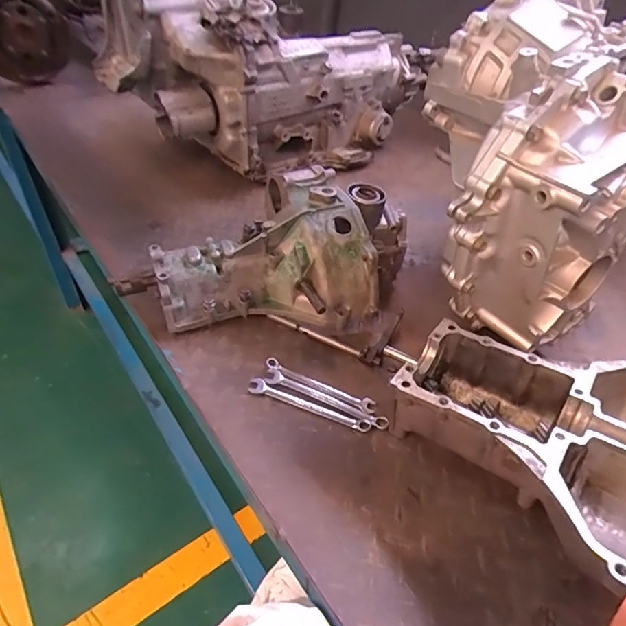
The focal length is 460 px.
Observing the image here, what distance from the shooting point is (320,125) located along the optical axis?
1019 millimetres

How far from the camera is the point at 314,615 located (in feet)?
1.351

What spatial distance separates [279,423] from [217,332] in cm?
17.3

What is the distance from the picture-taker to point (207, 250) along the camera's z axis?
2.162ft

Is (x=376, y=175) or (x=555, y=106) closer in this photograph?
(x=555, y=106)

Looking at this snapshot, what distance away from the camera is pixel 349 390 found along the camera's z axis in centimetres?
60.8

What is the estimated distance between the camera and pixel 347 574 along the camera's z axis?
1.446ft

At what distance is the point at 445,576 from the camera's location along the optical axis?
44.6cm

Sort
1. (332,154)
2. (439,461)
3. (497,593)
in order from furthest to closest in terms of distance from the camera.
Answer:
1. (332,154)
2. (439,461)
3. (497,593)

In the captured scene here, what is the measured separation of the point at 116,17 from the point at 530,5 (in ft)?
2.427

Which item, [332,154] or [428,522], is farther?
[332,154]

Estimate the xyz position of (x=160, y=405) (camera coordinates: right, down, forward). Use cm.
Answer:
(-35.2, 21.3, 106.5)

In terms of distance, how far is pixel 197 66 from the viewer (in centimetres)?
80.3

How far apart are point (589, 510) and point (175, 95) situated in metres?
0.919

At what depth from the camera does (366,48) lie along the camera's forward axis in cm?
100.2

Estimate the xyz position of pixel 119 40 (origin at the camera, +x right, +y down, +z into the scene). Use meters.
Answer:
(-0.387, -0.546, 0.925)

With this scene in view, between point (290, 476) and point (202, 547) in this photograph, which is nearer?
point (290, 476)

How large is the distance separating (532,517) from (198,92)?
912 mm

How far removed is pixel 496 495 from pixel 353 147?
81.5cm

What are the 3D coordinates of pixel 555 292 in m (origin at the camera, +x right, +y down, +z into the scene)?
(0.297, -0.025, 0.567)

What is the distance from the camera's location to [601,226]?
0.500 meters

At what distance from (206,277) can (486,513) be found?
454 mm

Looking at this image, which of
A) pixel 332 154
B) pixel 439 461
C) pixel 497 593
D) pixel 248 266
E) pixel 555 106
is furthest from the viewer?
pixel 332 154
